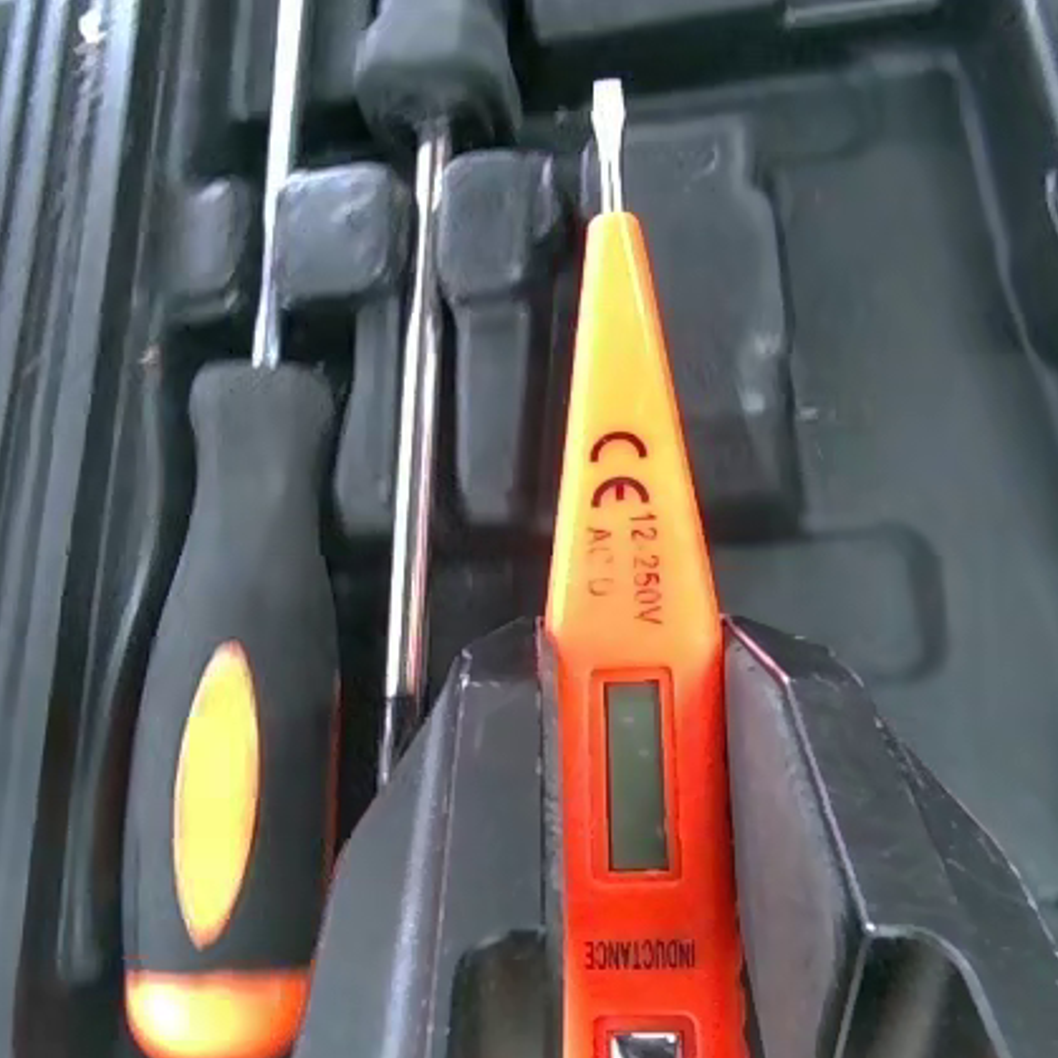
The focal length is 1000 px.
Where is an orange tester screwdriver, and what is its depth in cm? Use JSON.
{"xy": [657, 1056], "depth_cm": 8.2}
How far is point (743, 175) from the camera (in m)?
0.122
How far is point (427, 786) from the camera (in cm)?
7.0
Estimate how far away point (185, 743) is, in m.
0.113
